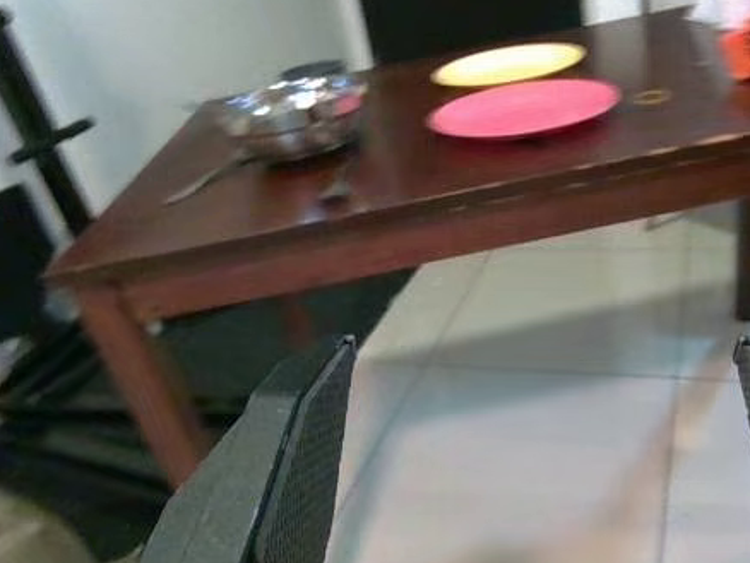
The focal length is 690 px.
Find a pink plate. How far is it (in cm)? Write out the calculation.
Location: (505, 113)
Endpoints: (433, 129), (615, 88)
Span in pixels = sqrt((615 - 433)^2 + (129 - 88)^2) = 187 px
Real span: about 20.8 cm
Distance = focal length * real span / span in pixels = 690 * 20.8 / 187 = 76.7 cm
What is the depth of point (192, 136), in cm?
94.9
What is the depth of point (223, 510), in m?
0.07
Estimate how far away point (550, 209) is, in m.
0.61
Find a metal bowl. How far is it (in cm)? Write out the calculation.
Location: (303, 115)
Endpoints: (239, 143), (363, 86)
Span in pixels = sqrt((363 - 239)^2 + (143 - 86)^2) = 136 px
Real span: about 15.4 cm
Distance = focal length * real span / span in pixels = 690 * 15.4 / 136 = 78.1 cm
